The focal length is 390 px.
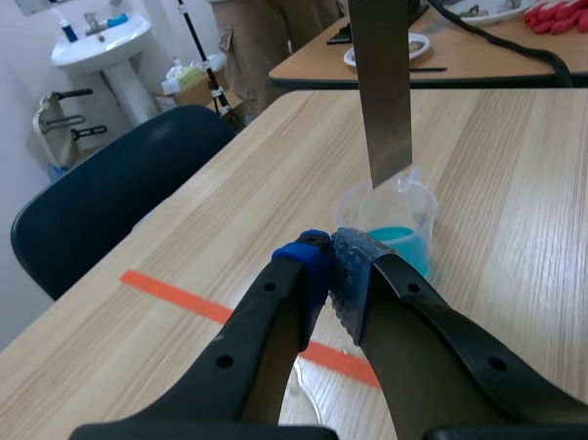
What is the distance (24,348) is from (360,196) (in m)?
0.44

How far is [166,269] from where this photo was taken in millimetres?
507

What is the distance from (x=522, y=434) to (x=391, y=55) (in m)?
0.25

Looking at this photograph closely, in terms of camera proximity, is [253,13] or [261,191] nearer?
[261,191]

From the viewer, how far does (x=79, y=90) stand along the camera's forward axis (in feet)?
7.54

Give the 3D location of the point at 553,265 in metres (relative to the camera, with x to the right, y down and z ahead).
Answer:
(0.248, 0.044, 0.358)

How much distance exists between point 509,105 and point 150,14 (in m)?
2.27

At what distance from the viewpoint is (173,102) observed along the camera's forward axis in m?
2.25

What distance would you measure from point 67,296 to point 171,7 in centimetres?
225.2

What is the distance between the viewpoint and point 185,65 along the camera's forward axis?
2373 millimetres

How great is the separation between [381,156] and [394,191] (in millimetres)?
100

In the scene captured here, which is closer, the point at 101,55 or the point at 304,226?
the point at 304,226

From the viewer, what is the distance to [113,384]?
0.39 metres

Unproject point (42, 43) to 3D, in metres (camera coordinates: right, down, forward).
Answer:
(-1.396, -0.982, 2.155)

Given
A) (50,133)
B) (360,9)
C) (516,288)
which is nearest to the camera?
(360,9)

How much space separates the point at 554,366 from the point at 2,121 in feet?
7.50

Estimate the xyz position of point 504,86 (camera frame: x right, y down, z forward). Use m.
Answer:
(0.362, -0.230, 0.654)

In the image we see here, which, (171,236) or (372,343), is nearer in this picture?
(372,343)

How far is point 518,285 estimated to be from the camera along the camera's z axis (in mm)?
353

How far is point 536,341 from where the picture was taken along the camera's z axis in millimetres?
310

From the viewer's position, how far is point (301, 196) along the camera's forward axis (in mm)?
550

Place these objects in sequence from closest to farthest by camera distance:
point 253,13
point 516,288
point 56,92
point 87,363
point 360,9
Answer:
1. point 360,9
2. point 516,288
3. point 87,363
4. point 253,13
5. point 56,92

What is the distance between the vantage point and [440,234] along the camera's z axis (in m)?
0.43
